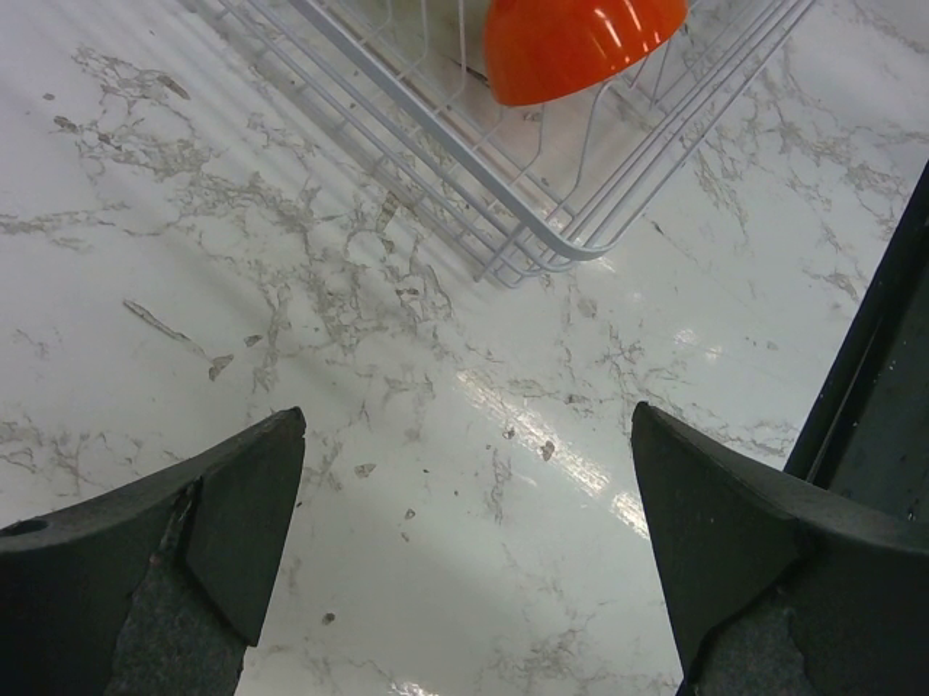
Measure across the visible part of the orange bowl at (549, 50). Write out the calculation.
Real span ≈ 8.4 cm
Edge pixels: (485, 52), (648, 52)
Span in pixels = 648 - 485 = 163 px
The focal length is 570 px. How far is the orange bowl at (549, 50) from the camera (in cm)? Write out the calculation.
Depth = focal length × real span / span in pixels = 570 × 8.4 / 163 = 29.4 cm
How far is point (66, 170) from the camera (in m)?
0.293
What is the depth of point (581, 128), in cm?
38.3
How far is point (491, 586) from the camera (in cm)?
30.3
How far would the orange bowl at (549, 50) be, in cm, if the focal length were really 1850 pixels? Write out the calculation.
Depth = focal length × real span / span in pixels = 1850 × 8.4 / 163 = 95.3 cm
